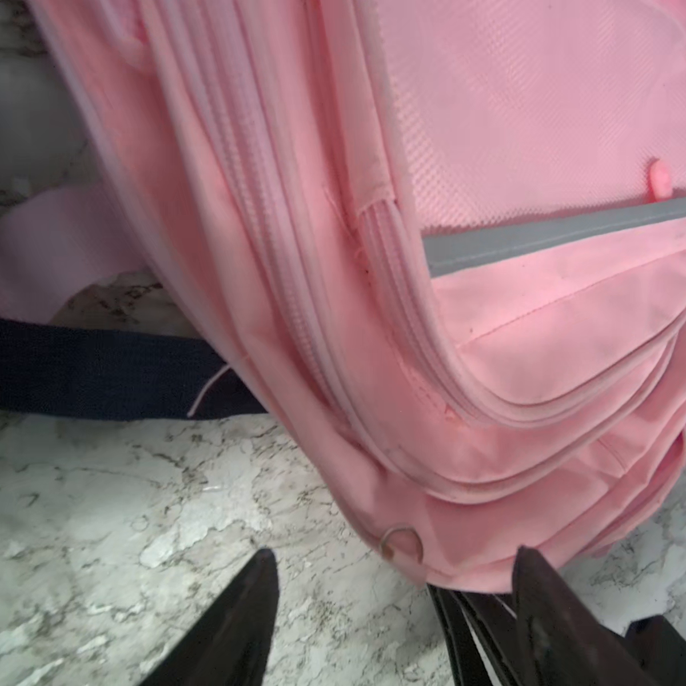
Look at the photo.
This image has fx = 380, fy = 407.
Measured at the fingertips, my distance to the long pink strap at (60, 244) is 5 inches.
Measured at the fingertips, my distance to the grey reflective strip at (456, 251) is 3 inches.
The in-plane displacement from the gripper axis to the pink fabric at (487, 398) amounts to 1 inch right and 1 inch up.
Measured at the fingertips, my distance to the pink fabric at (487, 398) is 2 inches.
